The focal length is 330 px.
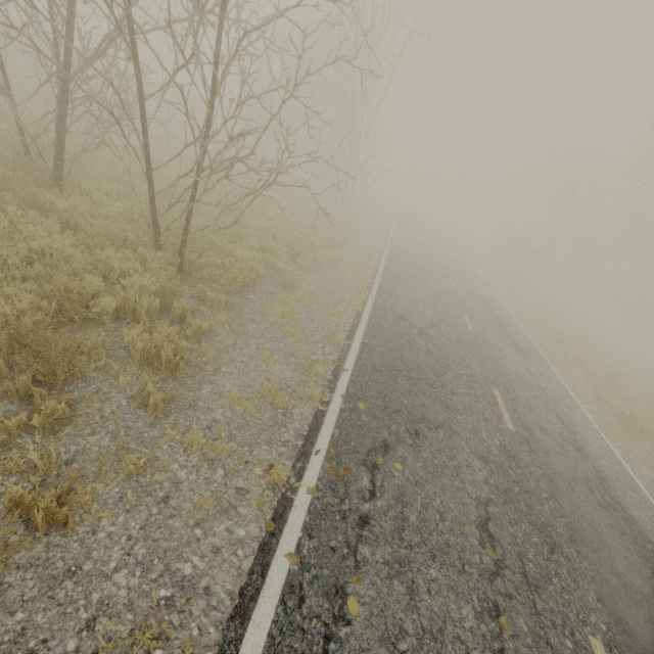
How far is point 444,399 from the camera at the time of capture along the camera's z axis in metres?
6.71

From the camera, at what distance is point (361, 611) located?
3.02 metres

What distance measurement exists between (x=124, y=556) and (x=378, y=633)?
2343 millimetres

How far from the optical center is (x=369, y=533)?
12.1ft

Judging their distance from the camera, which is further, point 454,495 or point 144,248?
point 144,248

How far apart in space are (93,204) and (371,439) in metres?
8.36

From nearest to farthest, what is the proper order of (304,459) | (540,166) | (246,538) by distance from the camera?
(246,538) < (304,459) < (540,166)

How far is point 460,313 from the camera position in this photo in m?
12.4

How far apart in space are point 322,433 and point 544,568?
10.8 feet

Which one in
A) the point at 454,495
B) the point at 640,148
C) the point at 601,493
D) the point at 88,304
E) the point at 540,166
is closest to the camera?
the point at 454,495

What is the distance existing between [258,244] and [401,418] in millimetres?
6461

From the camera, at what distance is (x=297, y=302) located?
8.12 meters

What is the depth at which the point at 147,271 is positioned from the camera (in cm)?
634

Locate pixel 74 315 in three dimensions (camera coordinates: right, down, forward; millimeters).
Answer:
(-3767, -175, 4871)

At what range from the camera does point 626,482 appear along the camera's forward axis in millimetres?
7207

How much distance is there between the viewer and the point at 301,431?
471 centimetres

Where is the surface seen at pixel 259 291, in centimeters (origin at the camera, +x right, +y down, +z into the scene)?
(-161, -84, 776)

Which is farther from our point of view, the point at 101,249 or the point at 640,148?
the point at 640,148

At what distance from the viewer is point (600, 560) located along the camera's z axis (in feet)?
15.6

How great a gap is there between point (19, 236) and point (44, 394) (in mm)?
3581

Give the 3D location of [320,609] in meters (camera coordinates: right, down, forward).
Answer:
(-0.06, 2.53, 2.93)

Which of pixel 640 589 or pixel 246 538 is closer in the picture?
pixel 246 538

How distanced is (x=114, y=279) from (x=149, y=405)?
11.0 ft
